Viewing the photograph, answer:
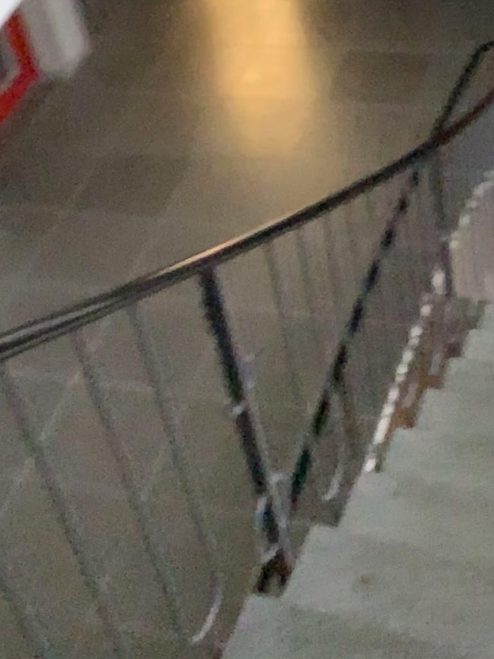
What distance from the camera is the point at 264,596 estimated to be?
101 inches

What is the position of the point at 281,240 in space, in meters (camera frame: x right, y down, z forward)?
(0.07, -0.18, 2.43)

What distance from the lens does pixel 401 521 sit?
9.56ft

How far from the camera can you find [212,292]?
85.2 inches

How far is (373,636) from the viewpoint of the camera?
8.09 ft

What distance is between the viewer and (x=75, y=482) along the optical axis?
73.3 inches

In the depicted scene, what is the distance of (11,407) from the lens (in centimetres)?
166

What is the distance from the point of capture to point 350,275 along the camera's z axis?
287 centimetres

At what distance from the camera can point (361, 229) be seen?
115 inches

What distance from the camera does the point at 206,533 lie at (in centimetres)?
233
